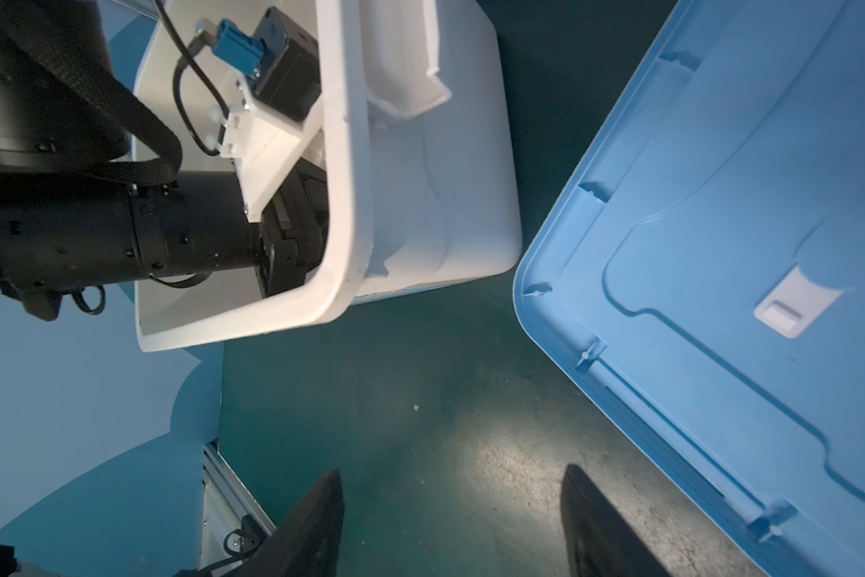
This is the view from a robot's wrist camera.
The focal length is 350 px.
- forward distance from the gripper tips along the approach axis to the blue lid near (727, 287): 98 mm
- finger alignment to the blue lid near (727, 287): 148 mm to the right, 6 mm up
